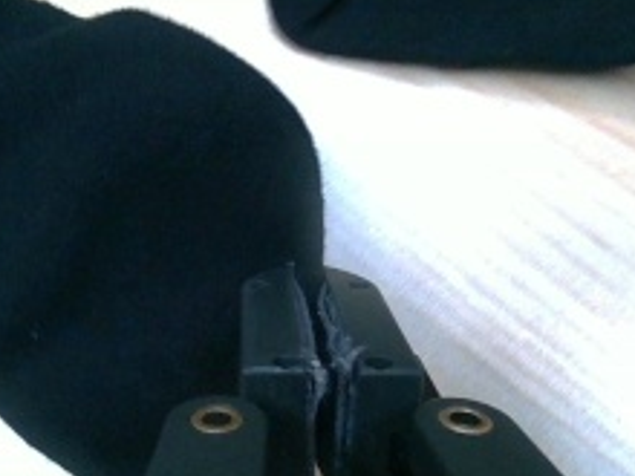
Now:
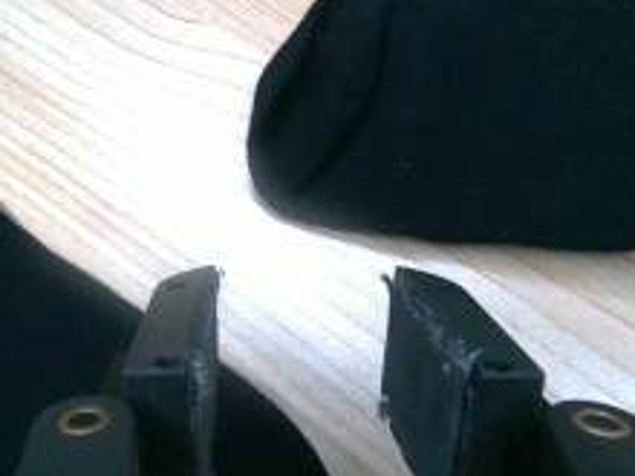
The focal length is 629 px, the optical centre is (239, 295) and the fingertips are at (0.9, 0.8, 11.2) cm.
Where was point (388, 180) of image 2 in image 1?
[398, 9]
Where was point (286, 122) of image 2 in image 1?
out of view
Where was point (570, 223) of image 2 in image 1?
[570, 43]
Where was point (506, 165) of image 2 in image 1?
out of view
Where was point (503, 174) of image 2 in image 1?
[511, 0]
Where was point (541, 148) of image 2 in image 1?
out of view
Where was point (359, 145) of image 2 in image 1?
out of view
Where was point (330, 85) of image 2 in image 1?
out of view
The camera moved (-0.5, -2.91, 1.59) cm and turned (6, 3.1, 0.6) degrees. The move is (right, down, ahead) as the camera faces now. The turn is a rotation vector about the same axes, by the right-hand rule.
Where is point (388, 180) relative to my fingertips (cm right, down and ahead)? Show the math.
Match in image 1: (398, 9)
Lens distortion: small
With the camera's turn undone = (398, 9) rotated by (-6, -3.1, -0.6) degrees = (354, 87)
Parallax in y = 87 - 180 = -93 px
Pixels from centre = 87 - 295 = -208 px
Depth = (focal length × move down - pixels from centre × move ahead) / parallax = (629 × (-2.91) - (-208) × 1.59) / (-93) = (-1830.39 - (-330.72)) / (-93) = -1499.67 / (-93) = 16.1 cm
Right of the camera = (x - centre x) × depth / focal length = (388 - 239) × 16.1 / 629 = 3.8 cm
Down from the camera = (y - centre y) × depth / focal length = (180 - 295) × 16.1 / 629 = -2.9 cm
Offset = (right, down, depth) - fingertips = (3.8, -2.9, 16.1) - (0.9, 0.8, 11.2) = (2.9, -3.7, 4.9) cm
Between the fingers? no
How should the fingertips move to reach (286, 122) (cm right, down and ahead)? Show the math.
Match in image 1: out of view, so can't triangulate
Estimated depth ≈ 16.7 cm
Right of the camera = (x - centre x) × depth / focal length = (286 - 239) × 16.7 / 629 = 1.2 cm
Down from the camera = (y - centre y) × depth / focal length = (122 - 295) × 16.7 / 629 = -4.6 cm
Offset = (right, down, depth) - fingertips = (1.2, -4.6, 16.7) - (0.9, 0.8, 11.2) = (0.3, -5.4, 5.5) cm
Between the fingers? no
